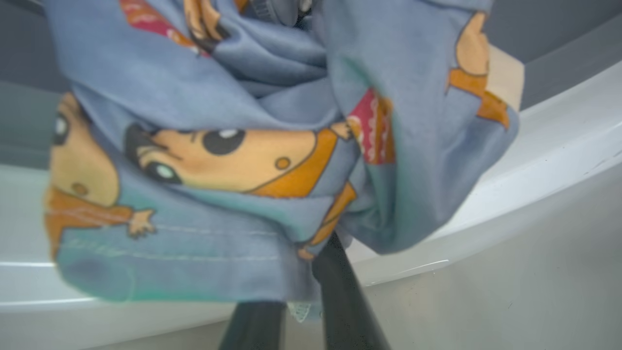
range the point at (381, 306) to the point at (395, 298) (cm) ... 3
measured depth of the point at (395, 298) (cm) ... 35
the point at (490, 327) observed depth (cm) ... 35
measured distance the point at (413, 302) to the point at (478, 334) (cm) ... 11
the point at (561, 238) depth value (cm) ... 47
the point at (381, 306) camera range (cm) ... 34
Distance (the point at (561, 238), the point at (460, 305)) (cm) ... 32
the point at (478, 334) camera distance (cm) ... 35
